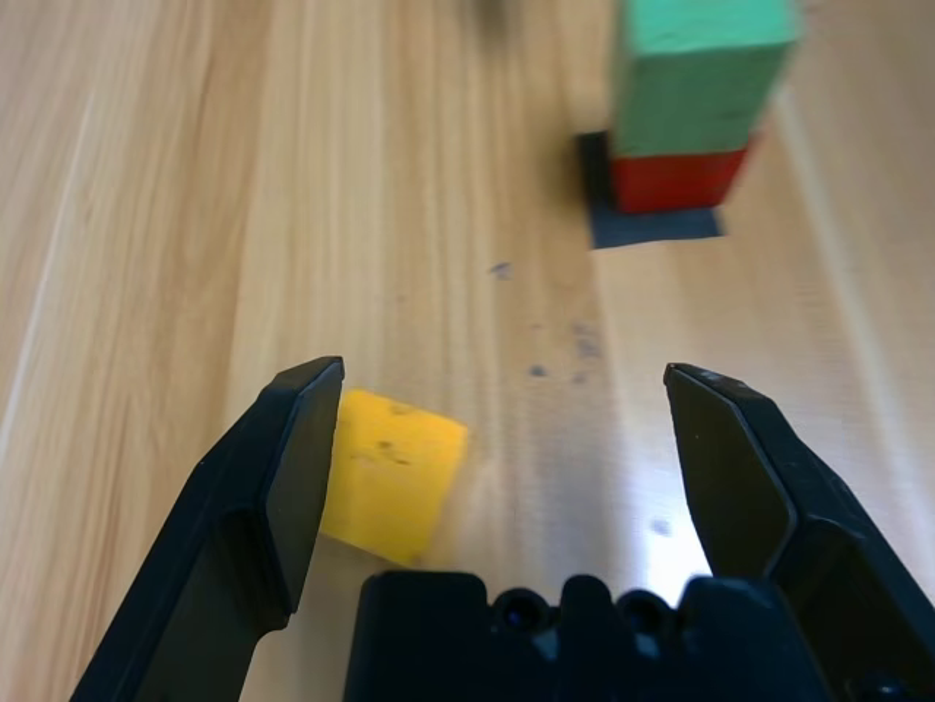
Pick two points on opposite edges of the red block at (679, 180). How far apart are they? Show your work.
True span ≈ 4.1 cm
Endpoints: (614, 187), (736, 175)
Span in the image = sqrt((736 - 614)^2 + (187 - 175)^2) = 123 px
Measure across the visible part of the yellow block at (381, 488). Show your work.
True span ≈ 3.9 cm
Endpoints: (362, 547), (409, 406)
Span in the image = sqrt((409 - 362)^2 + (547 - 406)^2) = 149 px
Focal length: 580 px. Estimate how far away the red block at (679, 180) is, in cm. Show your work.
Distance = focal length * true span / span in the image = 580 * 4.1 / 123 = 19.3 cm
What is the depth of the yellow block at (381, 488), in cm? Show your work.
Distance = focal length * true span / span in the image = 580 * 3.9 / 149 = 15.2 cm
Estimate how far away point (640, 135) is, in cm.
17.6
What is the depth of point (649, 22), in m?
0.150
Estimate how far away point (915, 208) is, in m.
0.203
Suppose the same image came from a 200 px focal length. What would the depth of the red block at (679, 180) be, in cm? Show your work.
Distance = focal length * true span / span in the image = 200 * 4.1 / 123 = 6.7 cm
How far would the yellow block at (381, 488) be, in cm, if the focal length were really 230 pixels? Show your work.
Distance = focal length * true span / span in the image = 230 * 3.9 / 149 = 6.0 cm
